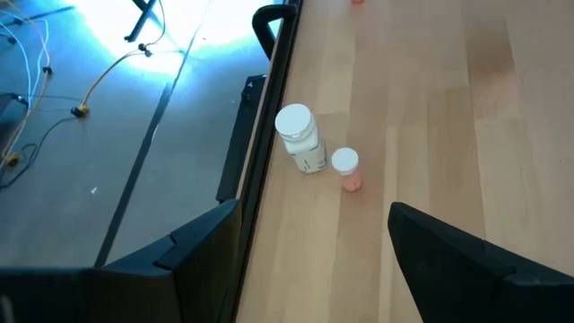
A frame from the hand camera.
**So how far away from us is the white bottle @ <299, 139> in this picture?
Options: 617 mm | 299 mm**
299 mm

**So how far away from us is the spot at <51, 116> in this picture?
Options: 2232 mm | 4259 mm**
2232 mm

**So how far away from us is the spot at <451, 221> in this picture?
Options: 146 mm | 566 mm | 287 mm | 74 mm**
287 mm

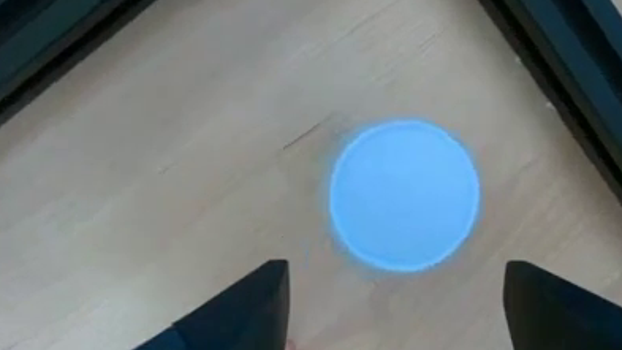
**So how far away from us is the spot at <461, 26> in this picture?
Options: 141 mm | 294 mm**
141 mm

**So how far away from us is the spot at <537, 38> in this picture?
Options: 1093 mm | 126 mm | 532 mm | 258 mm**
126 mm

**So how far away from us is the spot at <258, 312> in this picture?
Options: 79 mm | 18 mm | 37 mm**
79 mm

